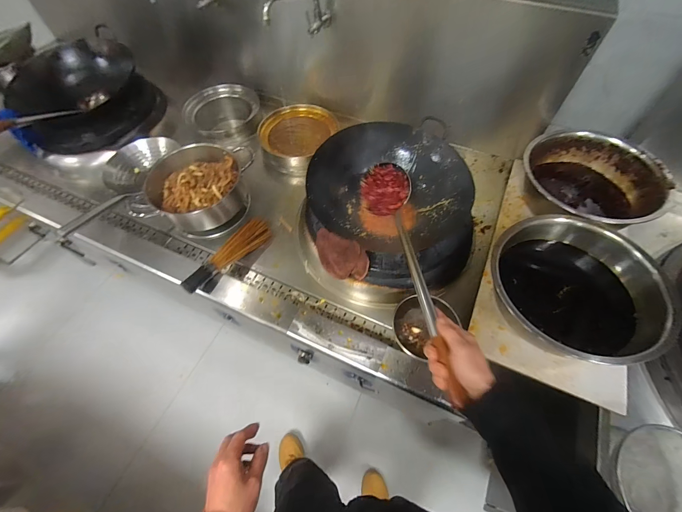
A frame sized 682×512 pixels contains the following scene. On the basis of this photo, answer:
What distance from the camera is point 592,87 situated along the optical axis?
1.23 metres

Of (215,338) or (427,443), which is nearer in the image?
(427,443)

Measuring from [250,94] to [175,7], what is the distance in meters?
0.78

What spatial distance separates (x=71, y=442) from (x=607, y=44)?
276.3cm

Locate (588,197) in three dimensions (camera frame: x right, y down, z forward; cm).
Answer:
(81.0, -19.2, 100.0)

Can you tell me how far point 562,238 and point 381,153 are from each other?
0.53 metres

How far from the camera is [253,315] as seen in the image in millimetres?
827

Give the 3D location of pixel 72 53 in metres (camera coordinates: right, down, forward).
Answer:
(-0.994, -0.748, 1.131)

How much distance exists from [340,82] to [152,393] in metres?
1.71

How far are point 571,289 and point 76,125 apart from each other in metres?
1.65

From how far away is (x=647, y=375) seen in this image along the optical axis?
0.71 metres

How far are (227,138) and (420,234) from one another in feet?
3.01

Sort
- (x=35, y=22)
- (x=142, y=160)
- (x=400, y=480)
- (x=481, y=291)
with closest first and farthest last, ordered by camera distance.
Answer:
(x=481, y=291), (x=142, y=160), (x=400, y=480), (x=35, y=22)

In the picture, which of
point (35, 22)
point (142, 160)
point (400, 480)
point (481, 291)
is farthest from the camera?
point (35, 22)

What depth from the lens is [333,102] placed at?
129.6 centimetres

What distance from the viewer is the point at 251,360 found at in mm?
1554

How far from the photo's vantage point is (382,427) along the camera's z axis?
1295 mm

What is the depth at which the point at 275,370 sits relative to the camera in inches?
60.48

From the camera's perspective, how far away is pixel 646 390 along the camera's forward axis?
0.71 meters

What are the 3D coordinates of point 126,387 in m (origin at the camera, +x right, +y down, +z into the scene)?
(-1.070, 0.657, 1.528)

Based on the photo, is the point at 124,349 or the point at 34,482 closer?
the point at 34,482

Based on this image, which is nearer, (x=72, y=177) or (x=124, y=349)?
(x=72, y=177)

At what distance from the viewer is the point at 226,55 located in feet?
4.50
